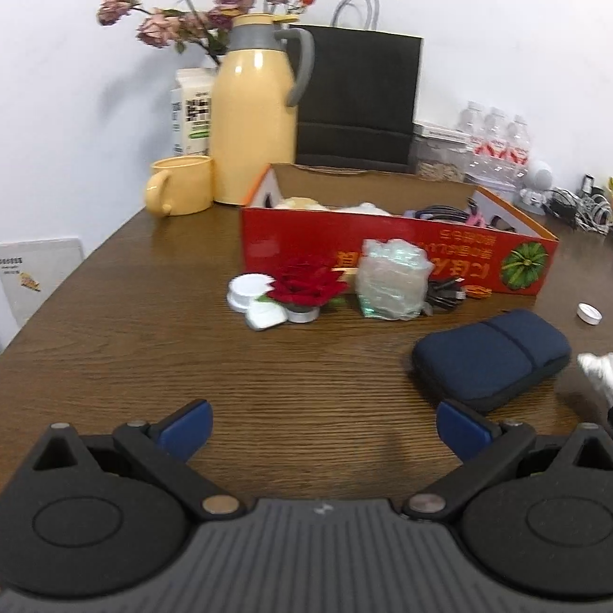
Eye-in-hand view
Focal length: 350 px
1. Answer true or false: the yellow mug at (179, 188) is to the right of the red flower at (302, 282).
false
2. After a quarter turn clockwise of the image, which of the red flower at (302, 282) or the yellow mug at (179, 188) lies closer to the left edge?
the red flower
3. Answer true or false: the red flower at (302, 282) is to the right of the dark blue pouch at (480, 365).
false
4. Starting at the camera, which would the arm touch after the longer straight move, the yellow mug at (179, 188) or the dark blue pouch at (480, 365)?
the yellow mug
